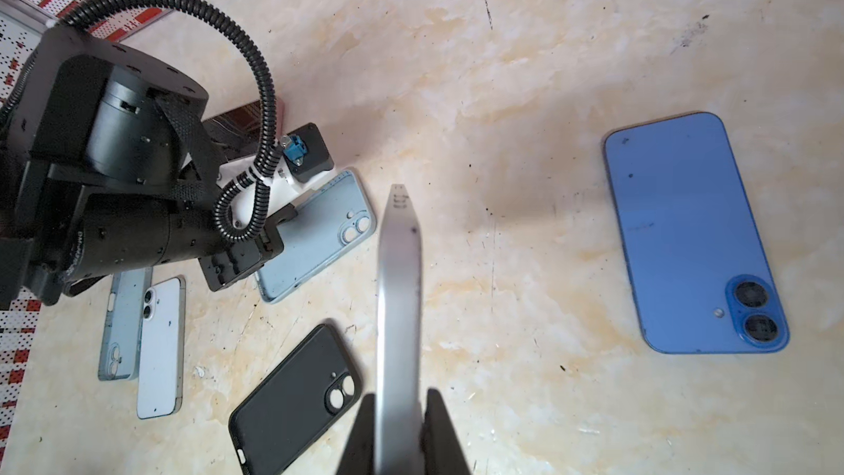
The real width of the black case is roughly 78 millimetres.
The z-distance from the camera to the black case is 333 millimetres.
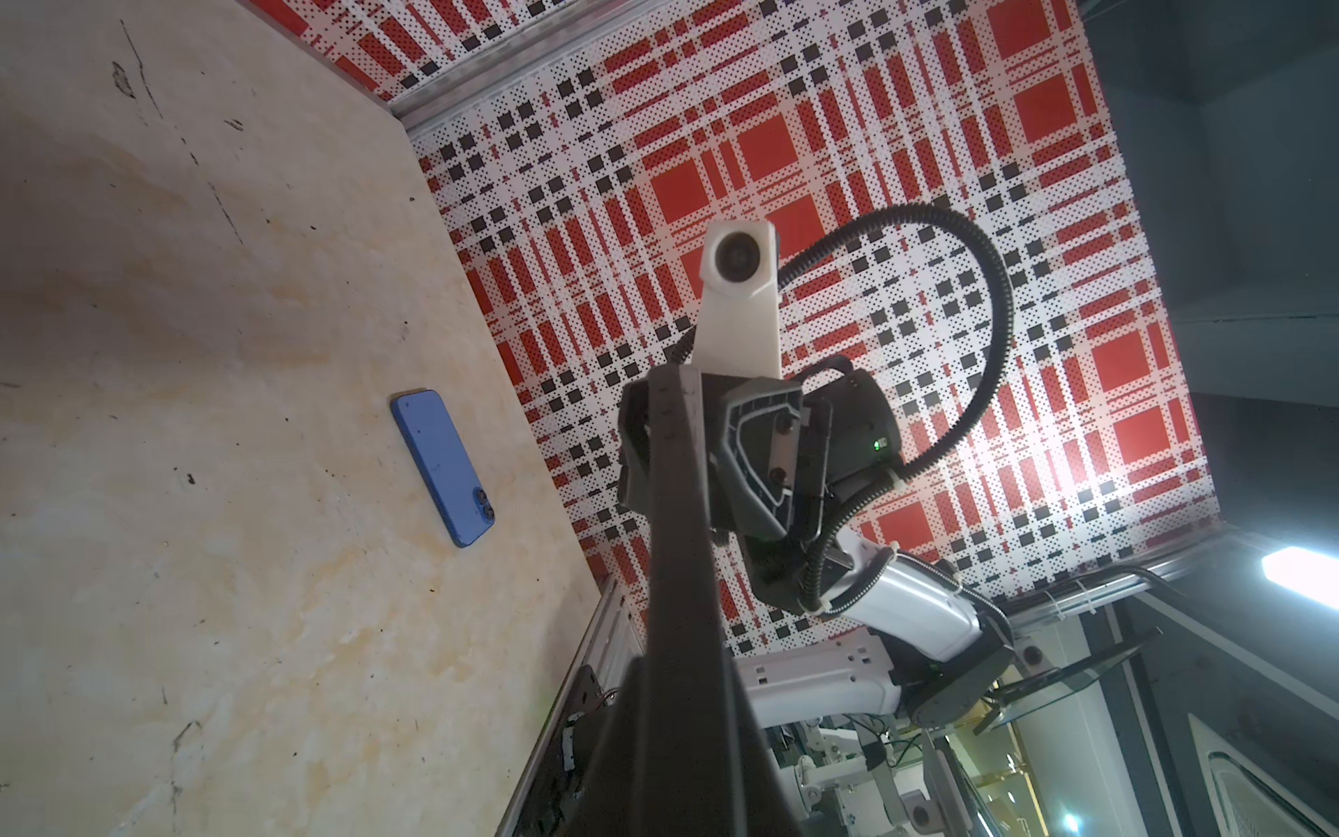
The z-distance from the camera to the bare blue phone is 455 millimetres.
